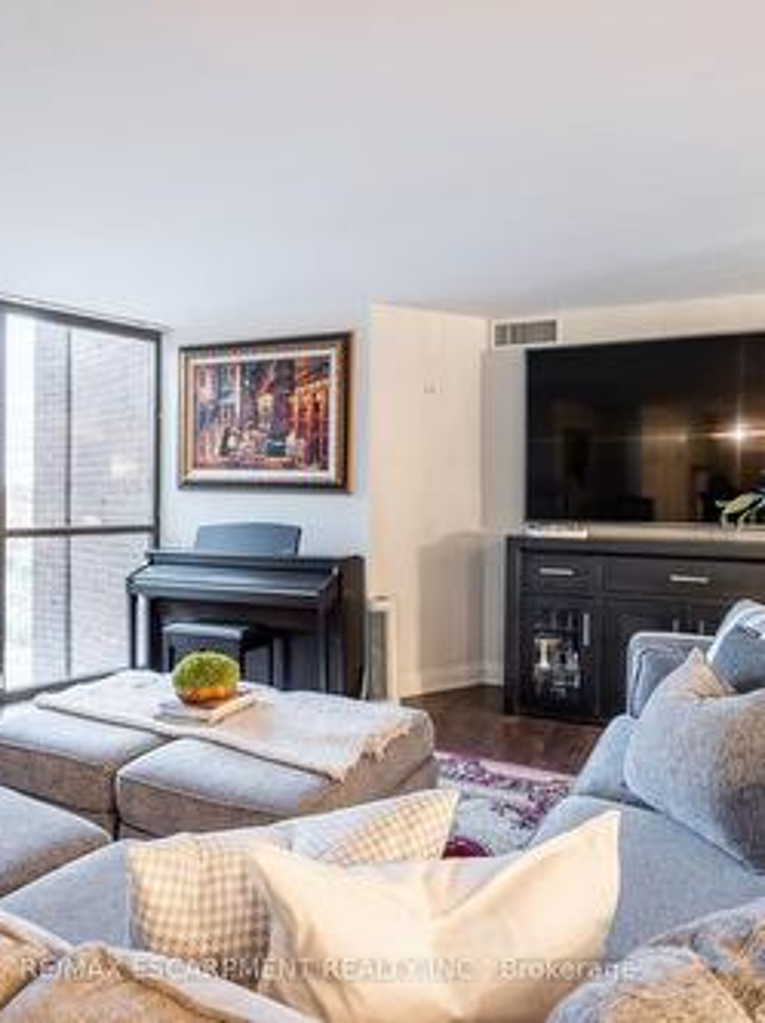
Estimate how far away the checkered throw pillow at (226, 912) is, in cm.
84.4
